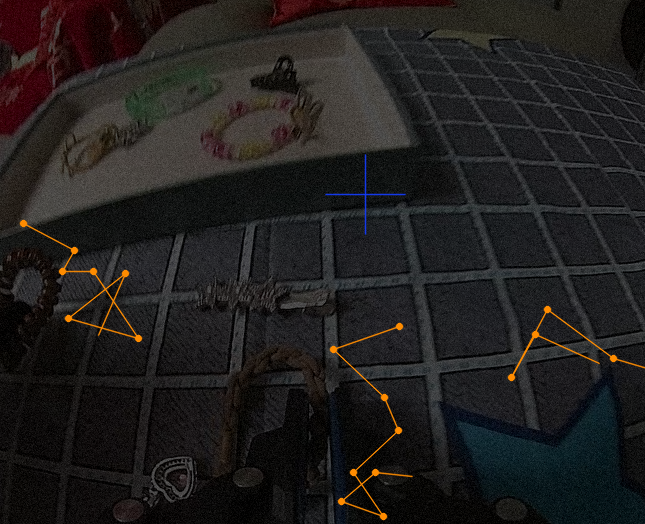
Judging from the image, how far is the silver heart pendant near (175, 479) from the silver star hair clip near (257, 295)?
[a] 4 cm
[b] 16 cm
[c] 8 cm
[c]
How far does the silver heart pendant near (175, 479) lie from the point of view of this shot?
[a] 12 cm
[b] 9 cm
[a]
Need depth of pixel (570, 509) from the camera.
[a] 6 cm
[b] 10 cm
[b]
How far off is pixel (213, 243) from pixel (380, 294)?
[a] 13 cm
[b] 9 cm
[b]
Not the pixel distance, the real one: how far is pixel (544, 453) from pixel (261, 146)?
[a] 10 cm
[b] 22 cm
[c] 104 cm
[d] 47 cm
[b]
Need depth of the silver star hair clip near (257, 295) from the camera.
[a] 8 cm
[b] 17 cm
[b]
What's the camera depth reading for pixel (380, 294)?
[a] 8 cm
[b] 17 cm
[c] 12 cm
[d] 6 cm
[b]
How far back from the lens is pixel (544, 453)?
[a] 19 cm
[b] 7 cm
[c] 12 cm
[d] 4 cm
[c]
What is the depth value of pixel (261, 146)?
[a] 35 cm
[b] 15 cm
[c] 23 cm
[c]
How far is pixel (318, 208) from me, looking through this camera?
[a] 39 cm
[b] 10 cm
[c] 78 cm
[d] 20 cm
[d]
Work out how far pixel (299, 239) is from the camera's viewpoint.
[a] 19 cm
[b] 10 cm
[a]
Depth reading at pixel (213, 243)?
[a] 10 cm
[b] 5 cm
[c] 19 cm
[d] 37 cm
[c]
